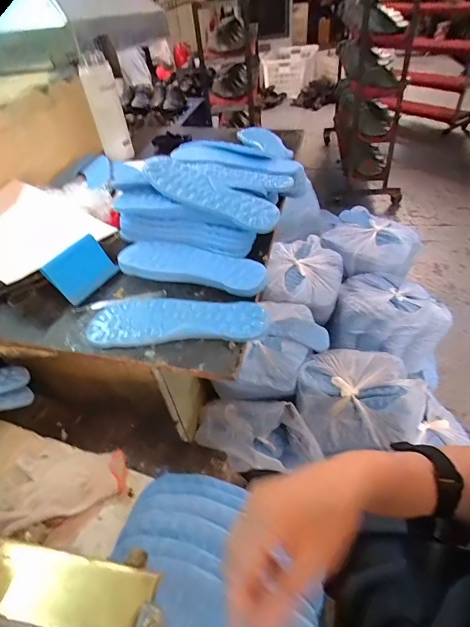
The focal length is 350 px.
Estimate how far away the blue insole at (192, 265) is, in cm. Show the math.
Edges: (118, 255), (265, 281)
True size ≈ 24.3 cm
Size in the image = √((265 - 118)² + (281 - 255)²) = 149 px
Depth = focal length × true size / size in the image = 350 × 24.3 / 149 = 57.1 cm
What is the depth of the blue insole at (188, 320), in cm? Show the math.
Edges: (86, 327), (269, 319)
True size ≈ 26.4 cm
Size in the image = √((269 - 86)² + (327 - 319)²) = 183 px
Depth = focal length × true size / size in the image = 350 × 26.4 / 183 = 50.5 cm
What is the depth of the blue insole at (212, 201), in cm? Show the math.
Edges: (144, 167), (277, 223)
True size ≈ 23.8 cm
Size in the image = √((277 - 144)² + (223 - 167)²) = 144 px
Depth = focal length × true size / size in the image = 350 × 23.8 / 144 = 57.8 cm
